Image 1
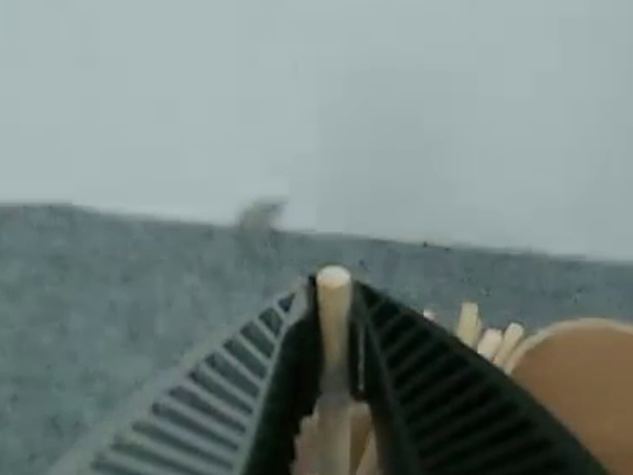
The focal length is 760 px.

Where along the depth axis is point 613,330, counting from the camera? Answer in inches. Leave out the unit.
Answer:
8.1
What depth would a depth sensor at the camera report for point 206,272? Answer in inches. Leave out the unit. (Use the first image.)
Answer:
17.5
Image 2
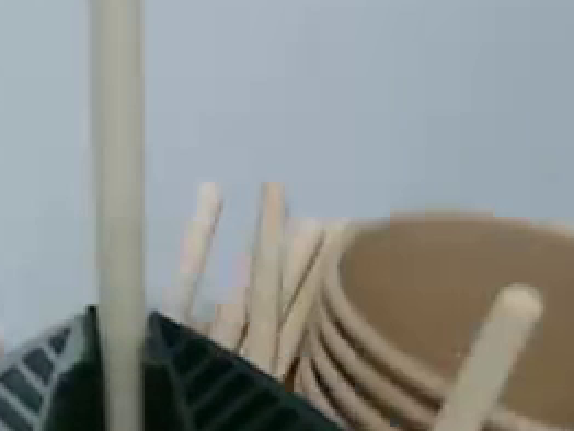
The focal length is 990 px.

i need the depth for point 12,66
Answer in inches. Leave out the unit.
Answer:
15.0
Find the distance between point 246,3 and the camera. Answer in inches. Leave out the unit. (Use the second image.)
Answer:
15.6
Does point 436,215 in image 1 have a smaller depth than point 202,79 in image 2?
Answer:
No.
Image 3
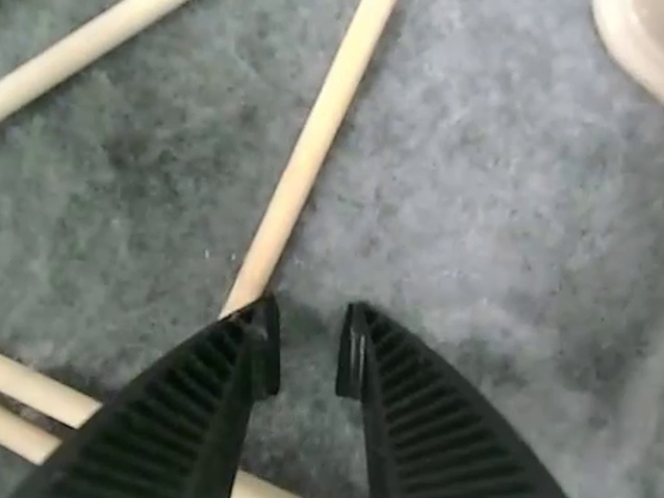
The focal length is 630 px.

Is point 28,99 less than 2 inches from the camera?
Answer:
No.
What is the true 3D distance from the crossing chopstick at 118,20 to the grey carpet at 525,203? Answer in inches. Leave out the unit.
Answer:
3.3
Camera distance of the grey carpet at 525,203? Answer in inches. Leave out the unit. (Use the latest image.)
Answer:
4.7
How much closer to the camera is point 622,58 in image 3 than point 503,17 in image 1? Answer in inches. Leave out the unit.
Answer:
10.9
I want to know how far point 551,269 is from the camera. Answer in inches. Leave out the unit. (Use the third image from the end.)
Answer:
18.9
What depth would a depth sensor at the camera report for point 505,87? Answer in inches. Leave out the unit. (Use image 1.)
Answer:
16.6
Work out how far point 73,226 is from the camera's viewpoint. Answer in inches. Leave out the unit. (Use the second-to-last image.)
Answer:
16.4
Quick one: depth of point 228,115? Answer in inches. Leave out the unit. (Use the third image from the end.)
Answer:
17.0
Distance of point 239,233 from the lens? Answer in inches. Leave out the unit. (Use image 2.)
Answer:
17.3
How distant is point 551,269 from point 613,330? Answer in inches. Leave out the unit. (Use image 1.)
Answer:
11.1
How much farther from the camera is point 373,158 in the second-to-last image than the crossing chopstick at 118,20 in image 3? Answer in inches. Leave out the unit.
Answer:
12.9
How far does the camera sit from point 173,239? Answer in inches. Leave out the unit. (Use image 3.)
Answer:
4.8
